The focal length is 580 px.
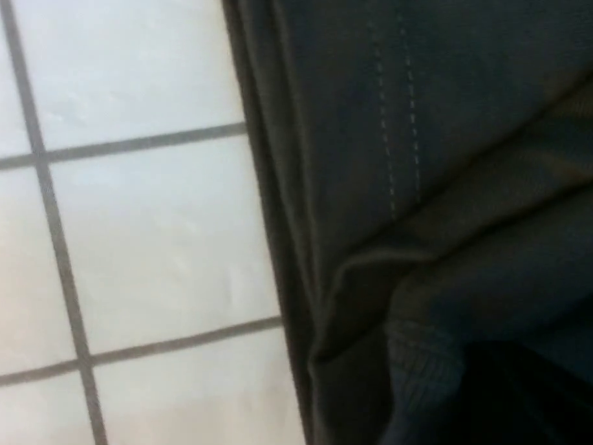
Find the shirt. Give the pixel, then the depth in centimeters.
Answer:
(465, 149), 10.8 centimeters

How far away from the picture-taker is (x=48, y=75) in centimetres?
9.7

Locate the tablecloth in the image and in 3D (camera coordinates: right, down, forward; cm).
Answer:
[141, 233], at (-2.8, 0.2, 10.4)

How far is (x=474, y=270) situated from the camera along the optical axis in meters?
0.101

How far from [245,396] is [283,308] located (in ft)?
0.062

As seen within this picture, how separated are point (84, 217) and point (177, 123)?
0.91 inches

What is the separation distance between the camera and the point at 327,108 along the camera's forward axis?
10.3 centimetres

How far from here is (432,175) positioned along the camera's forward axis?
0.107 metres

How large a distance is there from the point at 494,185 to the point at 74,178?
0.242 feet

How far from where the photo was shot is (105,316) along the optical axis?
104 millimetres

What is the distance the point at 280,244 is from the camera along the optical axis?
10.8 cm

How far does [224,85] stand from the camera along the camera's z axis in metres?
0.103

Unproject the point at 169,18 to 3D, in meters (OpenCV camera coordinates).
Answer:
(-0.022, -0.035, 0.099)

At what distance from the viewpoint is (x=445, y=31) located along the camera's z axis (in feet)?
0.345

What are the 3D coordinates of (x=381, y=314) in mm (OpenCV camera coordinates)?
(15, 17, 106)

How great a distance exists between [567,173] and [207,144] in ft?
0.208
